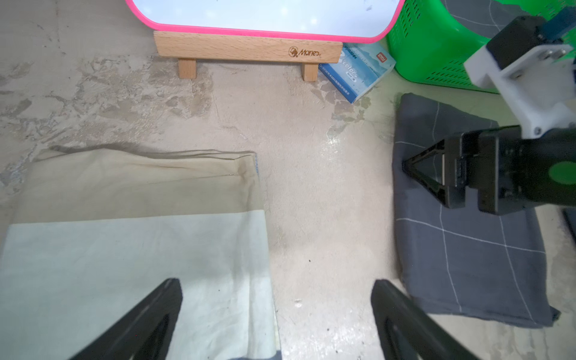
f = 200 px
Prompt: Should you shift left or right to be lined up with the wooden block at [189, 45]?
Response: left

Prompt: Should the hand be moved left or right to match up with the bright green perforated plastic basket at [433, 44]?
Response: right

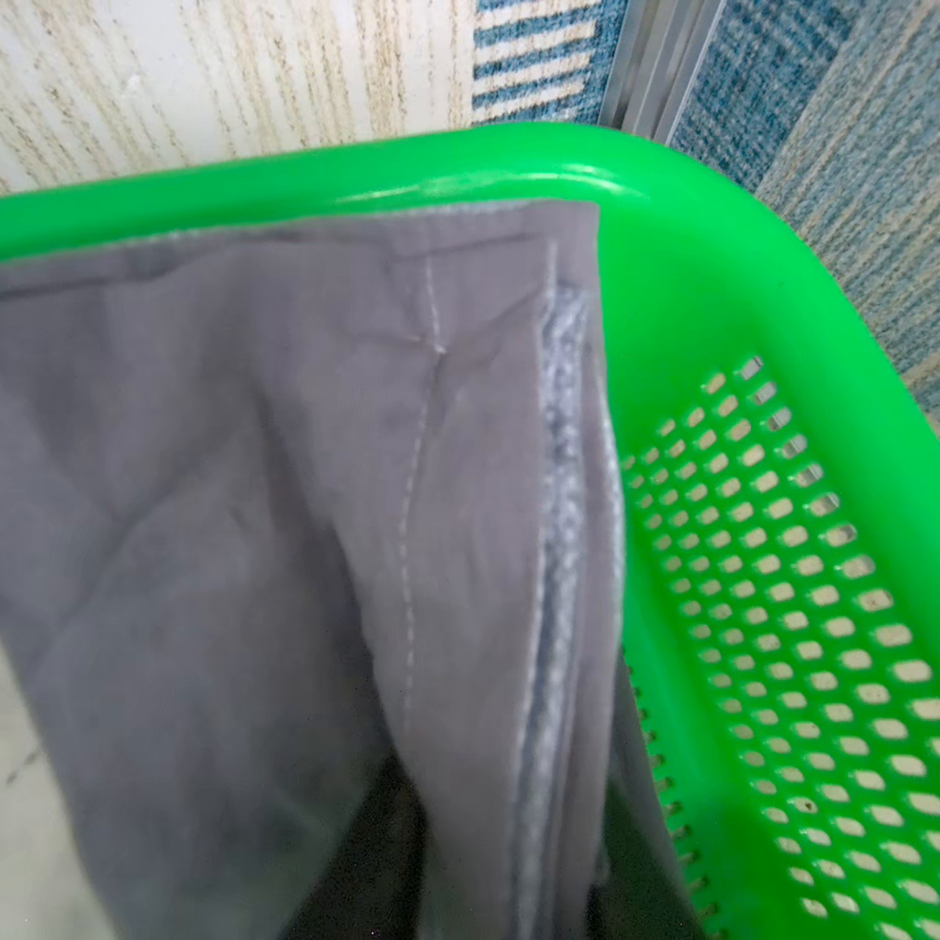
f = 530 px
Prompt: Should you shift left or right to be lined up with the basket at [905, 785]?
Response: right

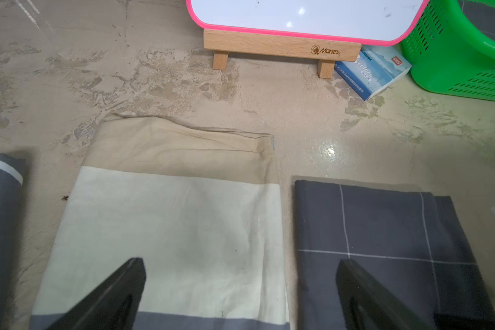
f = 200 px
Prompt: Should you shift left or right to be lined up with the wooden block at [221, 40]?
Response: left

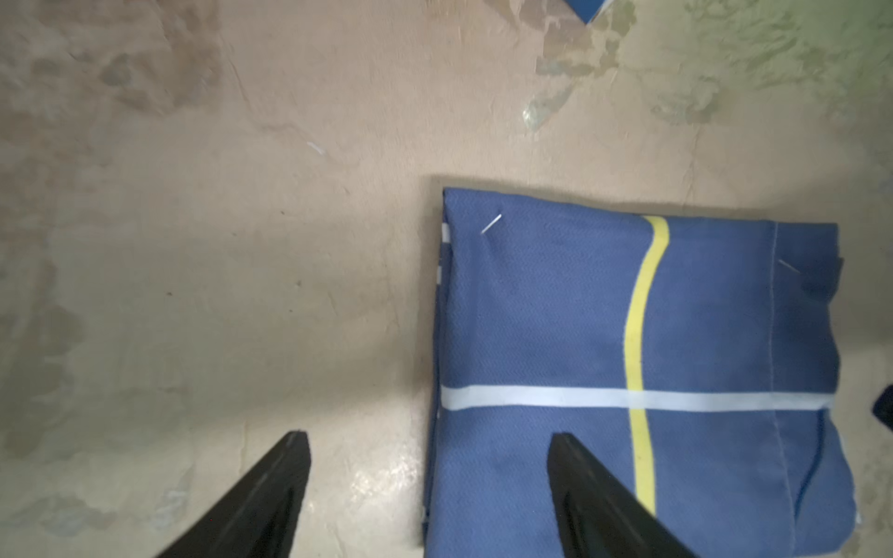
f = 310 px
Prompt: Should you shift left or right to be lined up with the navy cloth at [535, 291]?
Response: right

